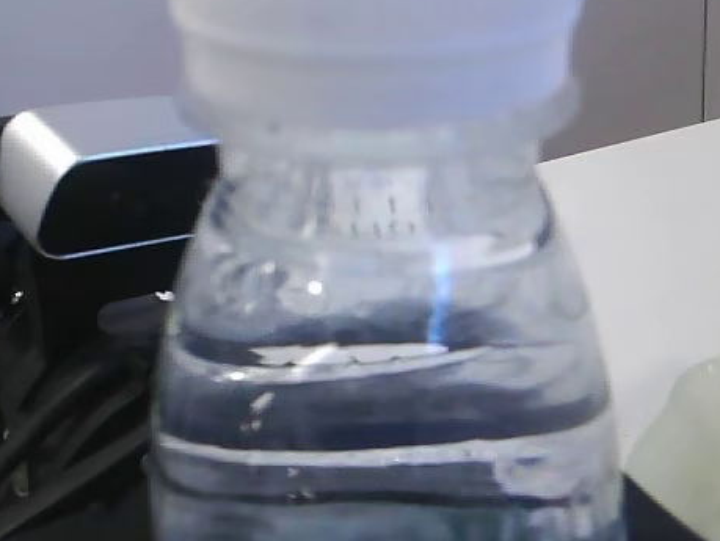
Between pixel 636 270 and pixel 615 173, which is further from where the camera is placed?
pixel 615 173

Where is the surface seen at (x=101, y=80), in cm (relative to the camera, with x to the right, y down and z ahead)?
(-38.9, -28.6, 118.2)

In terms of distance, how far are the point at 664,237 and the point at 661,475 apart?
271 mm

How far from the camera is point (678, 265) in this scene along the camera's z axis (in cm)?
60.1

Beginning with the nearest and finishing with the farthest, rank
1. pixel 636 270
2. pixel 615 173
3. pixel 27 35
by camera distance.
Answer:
pixel 636 270, pixel 615 173, pixel 27 35

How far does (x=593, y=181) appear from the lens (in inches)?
28.36

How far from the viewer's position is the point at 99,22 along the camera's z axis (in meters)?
1.138

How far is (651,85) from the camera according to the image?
1310mm

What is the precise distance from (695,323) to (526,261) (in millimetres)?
130

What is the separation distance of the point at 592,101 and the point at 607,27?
0.415ft

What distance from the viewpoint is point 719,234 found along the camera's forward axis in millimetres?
619

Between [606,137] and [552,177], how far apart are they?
67.9cm

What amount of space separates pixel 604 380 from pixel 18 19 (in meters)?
0.984

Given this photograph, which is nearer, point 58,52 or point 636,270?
point 636,270

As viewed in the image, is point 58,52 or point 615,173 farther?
point 58,52

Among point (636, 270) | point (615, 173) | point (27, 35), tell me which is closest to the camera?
point (636, 270)

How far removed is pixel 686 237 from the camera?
62.5 centimetres

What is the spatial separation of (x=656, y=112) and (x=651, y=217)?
0.771 m

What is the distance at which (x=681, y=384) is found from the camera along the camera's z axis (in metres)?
0.446

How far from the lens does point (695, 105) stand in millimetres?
1345

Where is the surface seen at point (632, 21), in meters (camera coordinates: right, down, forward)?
(0.441, -0.403, 1.235)

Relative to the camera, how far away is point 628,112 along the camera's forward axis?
52.55 inches

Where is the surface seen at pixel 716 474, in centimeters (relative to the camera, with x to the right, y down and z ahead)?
(20.4, 11.7, 43.7)
